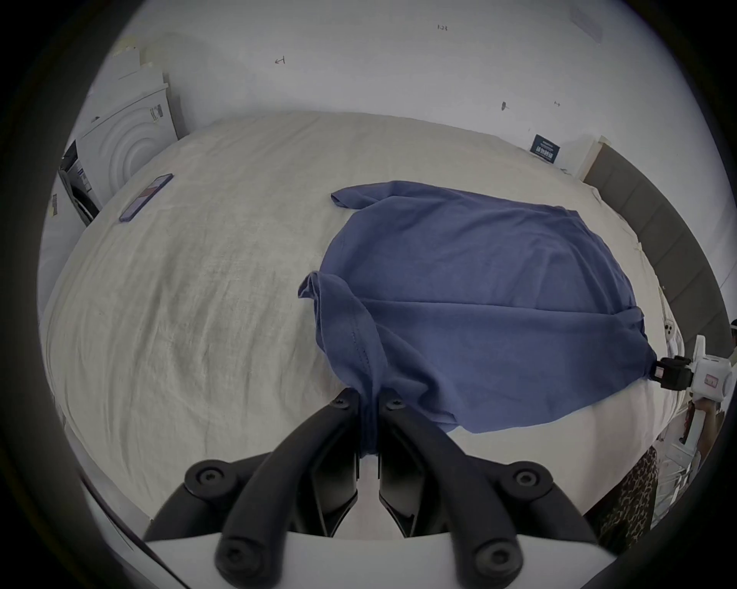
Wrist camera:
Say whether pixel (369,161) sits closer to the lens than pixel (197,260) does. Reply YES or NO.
NO
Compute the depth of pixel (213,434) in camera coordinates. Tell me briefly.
Around 4.7 inches.
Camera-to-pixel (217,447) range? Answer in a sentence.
The camera is 4.5 inches from pixel (217,447).
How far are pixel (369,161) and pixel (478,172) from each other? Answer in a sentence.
That's roughly 9.5 inches.
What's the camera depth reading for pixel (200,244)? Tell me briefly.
About 8.5 inches from the camera.
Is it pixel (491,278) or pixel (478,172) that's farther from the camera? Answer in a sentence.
Pixel (478,172) is more distant.
